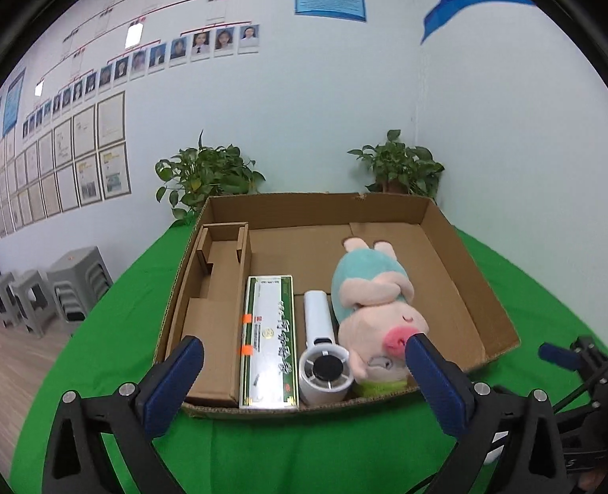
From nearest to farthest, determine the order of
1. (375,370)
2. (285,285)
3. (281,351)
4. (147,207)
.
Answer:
(375,370) < (281,351) < (285,285) < (147,207)

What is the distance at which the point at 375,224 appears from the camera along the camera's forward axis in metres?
0.49

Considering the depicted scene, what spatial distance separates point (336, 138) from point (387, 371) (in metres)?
1.18

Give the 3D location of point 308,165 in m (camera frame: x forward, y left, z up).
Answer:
(1.214, -0.023, 0.424)

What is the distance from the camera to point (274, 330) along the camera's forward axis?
0.885 ft

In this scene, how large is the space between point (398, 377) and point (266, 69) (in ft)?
4.28

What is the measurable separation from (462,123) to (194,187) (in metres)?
1.16

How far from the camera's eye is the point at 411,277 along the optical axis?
1.295 ft

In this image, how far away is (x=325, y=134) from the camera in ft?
3.78

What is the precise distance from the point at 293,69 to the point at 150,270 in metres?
1.11

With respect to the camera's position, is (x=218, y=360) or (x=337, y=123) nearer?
(x=218, y=360)

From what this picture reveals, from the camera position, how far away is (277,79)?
100.3cm

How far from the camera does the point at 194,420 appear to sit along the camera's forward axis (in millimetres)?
208

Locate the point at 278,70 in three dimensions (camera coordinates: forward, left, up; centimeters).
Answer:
(97.9, 12.3, 88.8)

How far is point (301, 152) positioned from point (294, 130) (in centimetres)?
12.4

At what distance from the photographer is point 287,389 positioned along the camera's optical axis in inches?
8.59

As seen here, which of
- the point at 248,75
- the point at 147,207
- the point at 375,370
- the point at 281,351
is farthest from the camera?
the point at 147,207

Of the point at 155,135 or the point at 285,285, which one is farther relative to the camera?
the point at 155,135

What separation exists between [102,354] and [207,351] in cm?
24.5

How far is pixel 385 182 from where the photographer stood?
1.14m

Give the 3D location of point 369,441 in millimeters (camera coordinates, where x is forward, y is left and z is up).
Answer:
(194, -72, -208)

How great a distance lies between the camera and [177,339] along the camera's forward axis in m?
0.24
